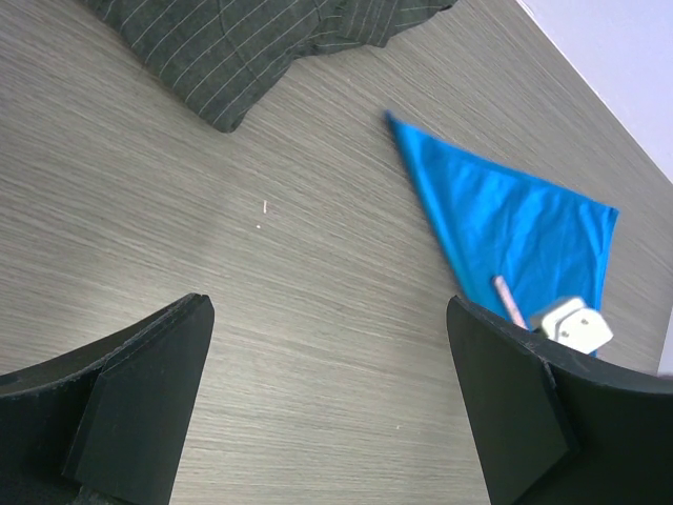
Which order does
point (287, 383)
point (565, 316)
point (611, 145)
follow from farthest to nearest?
1. point (611, 145)
2. point (287, 383)
3. point (565, 316)

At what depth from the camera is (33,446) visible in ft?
0.200

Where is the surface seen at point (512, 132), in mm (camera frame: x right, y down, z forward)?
(219, -153, 513)

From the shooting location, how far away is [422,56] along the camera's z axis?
1.403 ft

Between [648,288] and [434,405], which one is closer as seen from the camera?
[434,405]

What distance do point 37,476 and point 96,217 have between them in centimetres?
25.7

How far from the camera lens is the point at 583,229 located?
61.1cm

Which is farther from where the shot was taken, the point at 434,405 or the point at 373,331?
the point at 434,405

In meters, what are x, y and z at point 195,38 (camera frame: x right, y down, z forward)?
(-0.095, -0.145, 0.274)

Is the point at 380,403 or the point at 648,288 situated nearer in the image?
the point at 380,403

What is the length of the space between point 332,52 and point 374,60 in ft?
0.191

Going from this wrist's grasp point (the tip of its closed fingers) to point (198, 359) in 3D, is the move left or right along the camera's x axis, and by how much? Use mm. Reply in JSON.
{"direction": "left", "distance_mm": 42}

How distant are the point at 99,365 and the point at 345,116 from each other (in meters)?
0.343

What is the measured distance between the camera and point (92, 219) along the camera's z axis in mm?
282

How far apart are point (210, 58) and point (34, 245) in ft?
0.559

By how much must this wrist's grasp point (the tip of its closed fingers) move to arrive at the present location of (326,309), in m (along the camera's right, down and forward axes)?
(-0.007, 0.033, 0.237)

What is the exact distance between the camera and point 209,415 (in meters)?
0.334

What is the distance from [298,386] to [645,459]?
0.339 metres

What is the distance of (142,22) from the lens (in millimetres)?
265

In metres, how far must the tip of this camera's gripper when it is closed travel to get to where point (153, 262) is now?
0.205

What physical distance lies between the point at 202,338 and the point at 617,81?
2.231 feet

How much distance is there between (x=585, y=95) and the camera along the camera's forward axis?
59.3 centimetres

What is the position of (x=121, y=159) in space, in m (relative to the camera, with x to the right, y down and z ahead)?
(-0.153, -0.067, 0.290)

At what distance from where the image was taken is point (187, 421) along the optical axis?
126mm

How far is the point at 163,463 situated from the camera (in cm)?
10.7

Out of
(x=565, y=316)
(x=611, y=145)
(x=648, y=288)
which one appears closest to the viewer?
(x=565, y=316)

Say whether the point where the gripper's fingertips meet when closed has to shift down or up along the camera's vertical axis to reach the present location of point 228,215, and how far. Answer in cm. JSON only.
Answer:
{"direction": "up", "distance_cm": 5.0}
